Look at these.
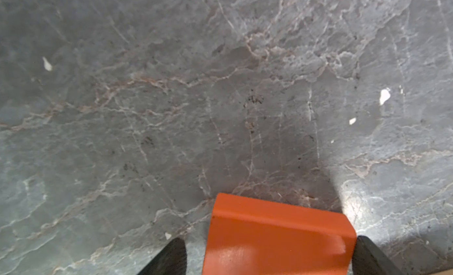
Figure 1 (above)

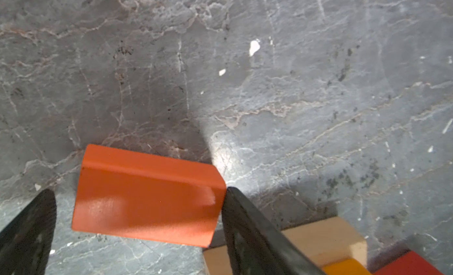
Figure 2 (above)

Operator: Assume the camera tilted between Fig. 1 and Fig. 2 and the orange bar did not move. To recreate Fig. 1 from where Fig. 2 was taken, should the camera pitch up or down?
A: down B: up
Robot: B
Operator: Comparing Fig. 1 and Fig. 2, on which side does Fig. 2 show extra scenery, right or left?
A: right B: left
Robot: A
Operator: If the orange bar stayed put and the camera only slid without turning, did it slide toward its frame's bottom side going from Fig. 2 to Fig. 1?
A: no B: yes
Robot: A
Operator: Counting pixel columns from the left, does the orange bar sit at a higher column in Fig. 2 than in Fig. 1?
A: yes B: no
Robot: B
